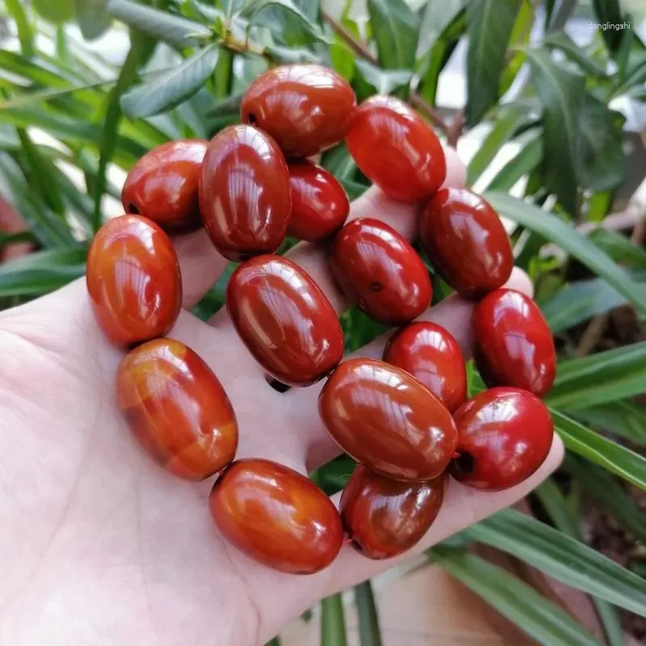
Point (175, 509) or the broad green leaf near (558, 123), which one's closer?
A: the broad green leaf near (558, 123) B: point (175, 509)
B: point (175, 509)
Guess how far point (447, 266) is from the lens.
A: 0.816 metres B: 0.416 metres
B: 0.416 metres
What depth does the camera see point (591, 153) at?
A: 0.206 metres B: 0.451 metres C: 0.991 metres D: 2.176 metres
B: 0.451 metres
